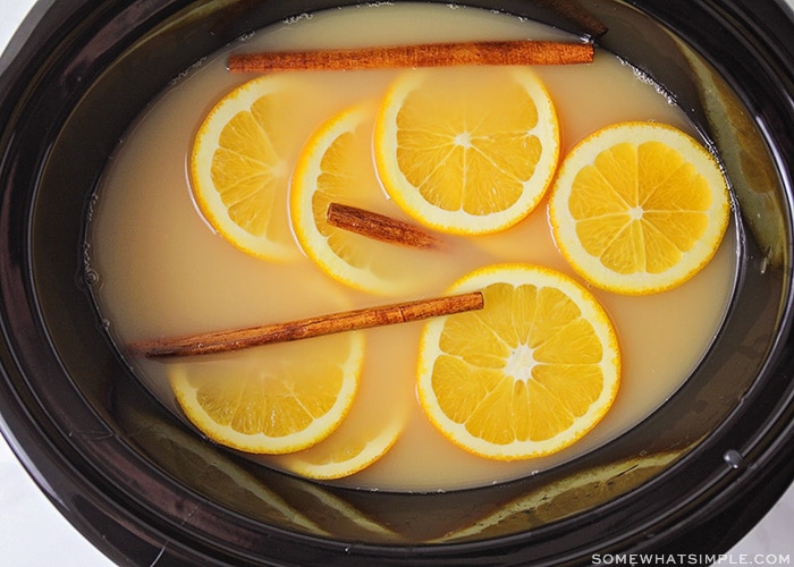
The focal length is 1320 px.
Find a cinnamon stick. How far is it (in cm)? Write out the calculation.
Pixel: (416, 57)
Endpoints: (229, 64), (590, 50)
Apparent span = √((590 - 229)² + (64 - 50)²) = 361 px
Physical span ≈ 13.9 cm
Distance = focal length × physical span / apparent span = 1320 × 13.9 / 361 = 50.8 cm
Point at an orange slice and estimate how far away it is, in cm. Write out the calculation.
Pixel: (520, 364)
Endpoints: (431, 421), (604, 312)
Apparent span = √((604 - 431)² + (421 - 312)²) = 204 px
Physical span ≈ 7.7 cm
Distance = focal length × physical span / apparent span = 1320 × 7.7 / 204 = 49.8 cm
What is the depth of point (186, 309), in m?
0.506
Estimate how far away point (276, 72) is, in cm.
51.0
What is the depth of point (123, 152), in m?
0.510
